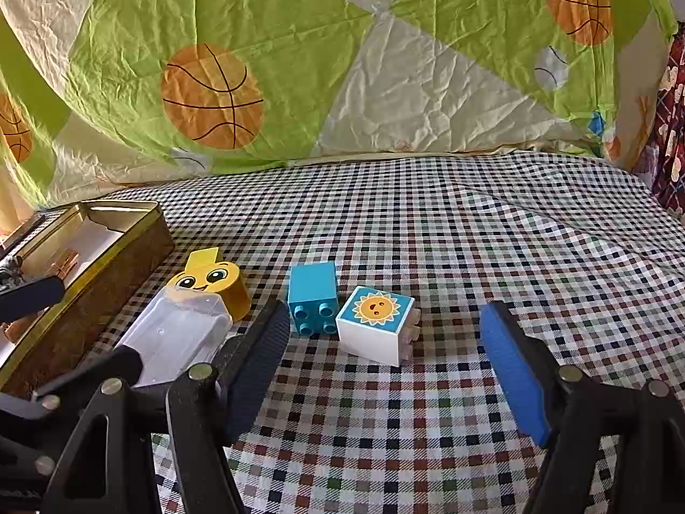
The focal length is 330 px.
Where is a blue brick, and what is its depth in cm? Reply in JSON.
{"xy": [314, 296], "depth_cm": 19.9}
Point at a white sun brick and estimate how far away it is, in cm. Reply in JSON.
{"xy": [376, 324], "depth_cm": 17.7}
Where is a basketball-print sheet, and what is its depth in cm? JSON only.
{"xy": [326, 34], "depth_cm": 36.9}
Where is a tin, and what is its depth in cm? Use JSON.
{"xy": [105, 267], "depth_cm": 20.6}
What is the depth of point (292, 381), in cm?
17.6
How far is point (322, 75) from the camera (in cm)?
39.5
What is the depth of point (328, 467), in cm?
12.8
